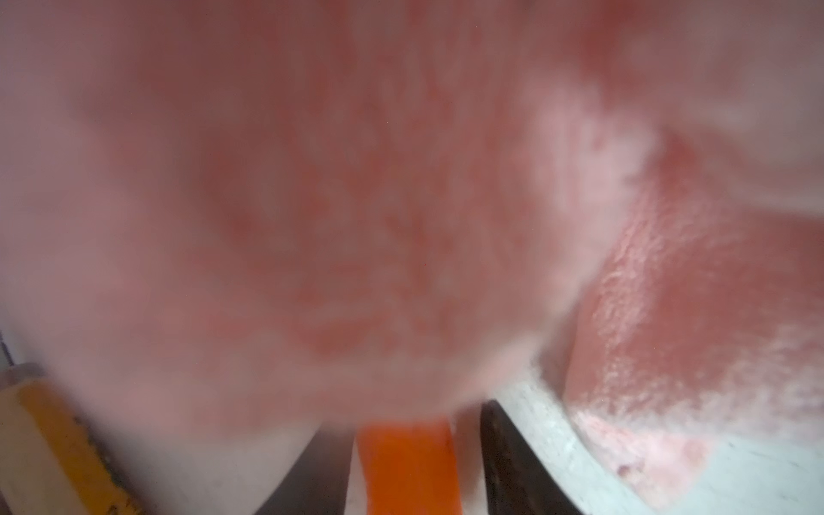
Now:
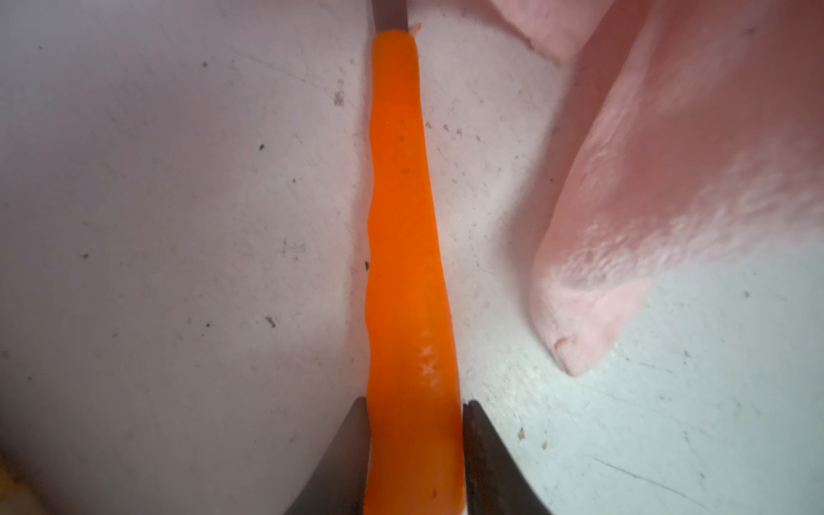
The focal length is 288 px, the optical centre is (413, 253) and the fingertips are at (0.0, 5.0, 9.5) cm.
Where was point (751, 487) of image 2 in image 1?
out of view
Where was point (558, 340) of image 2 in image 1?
[620, 468]
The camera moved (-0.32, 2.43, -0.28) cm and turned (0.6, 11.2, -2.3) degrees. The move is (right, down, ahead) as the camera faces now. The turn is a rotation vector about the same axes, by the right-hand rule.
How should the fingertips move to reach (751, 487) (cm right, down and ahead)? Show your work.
In image 1: out of view, so can't triangulate
Depth by eye ≈ 10.8 cm
Right of the camera ≈ 12.7 cm
Down from the camera ≈ 8.2 cm
From the fingertips = (right, down, depth) - fingertips = (12.7, 8.2, 10.8) - (0.0, 5.0, 9.5) = (12.7, 3.2, 1.3) cm
Between the fingers? no
